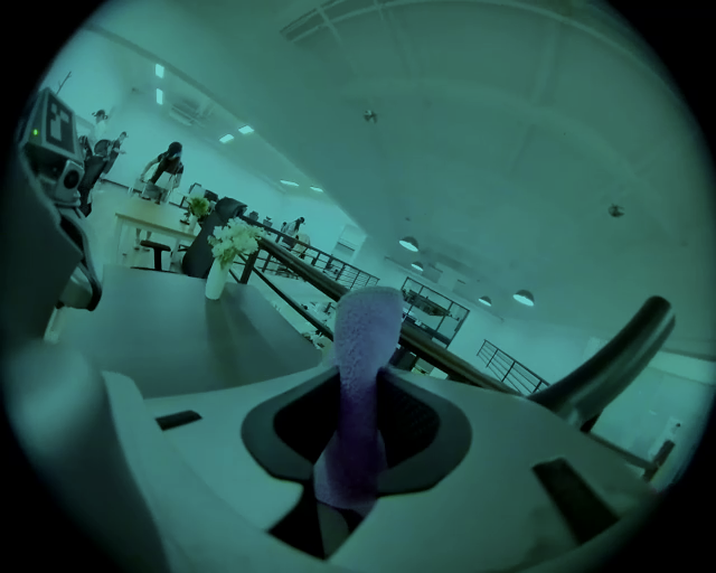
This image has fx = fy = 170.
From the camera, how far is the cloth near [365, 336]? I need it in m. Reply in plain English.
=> In camera coordinates, the cloth near [365, 336] has a depth of 0.10 m.
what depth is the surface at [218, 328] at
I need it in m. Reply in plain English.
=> The estimated depth of the surface at [218, 328] from the camera is 0.45 m.
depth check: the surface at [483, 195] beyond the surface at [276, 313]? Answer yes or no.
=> yes
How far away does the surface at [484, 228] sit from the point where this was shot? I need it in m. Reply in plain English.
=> The camera is separated from the surface at [484, 228] by 3.20 m.
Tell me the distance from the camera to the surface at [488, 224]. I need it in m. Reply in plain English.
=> The scene depth at the surface at [488, 224] is 3.03 m.
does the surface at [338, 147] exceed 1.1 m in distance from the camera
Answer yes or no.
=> yes
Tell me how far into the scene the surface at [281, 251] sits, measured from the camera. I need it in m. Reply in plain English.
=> The estimated depth of the surface at [281, 251] from the camera is 0.94 m.
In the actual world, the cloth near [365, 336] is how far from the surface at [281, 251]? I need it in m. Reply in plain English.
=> Taking depth into account, the cloth near [365, 336] and the surface at [281, 251] are 0.99 m apart.
